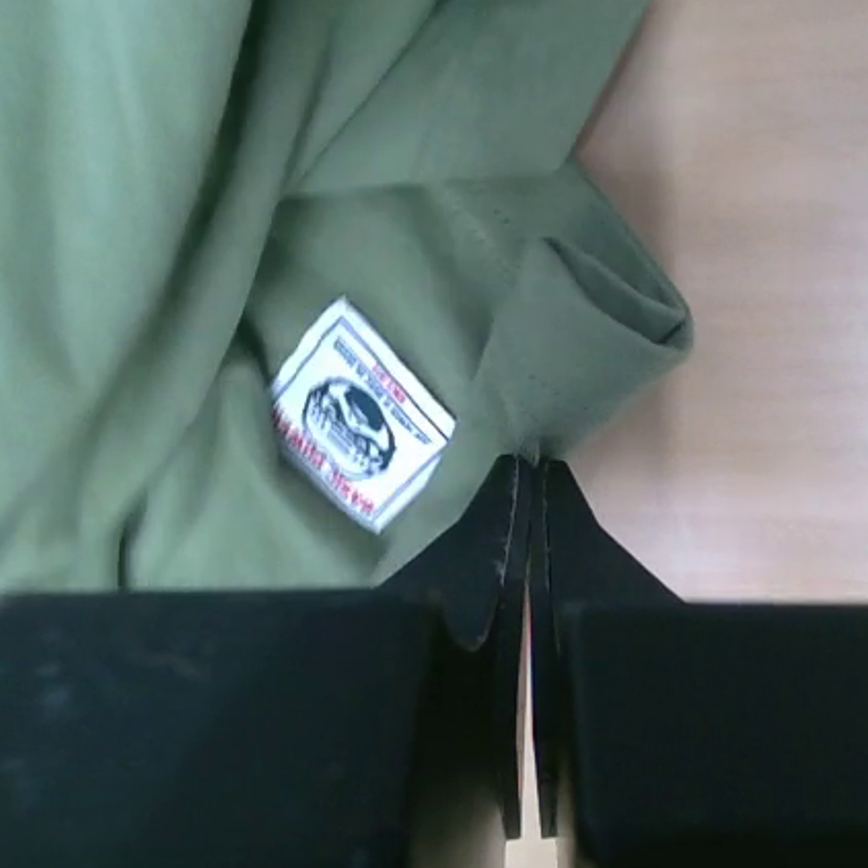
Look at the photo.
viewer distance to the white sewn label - 16.5 centimetres.
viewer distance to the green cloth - 12.7 centimetres.
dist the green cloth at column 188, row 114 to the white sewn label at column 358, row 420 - 6.6 centimetres.
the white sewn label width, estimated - 3.8 centimetres.
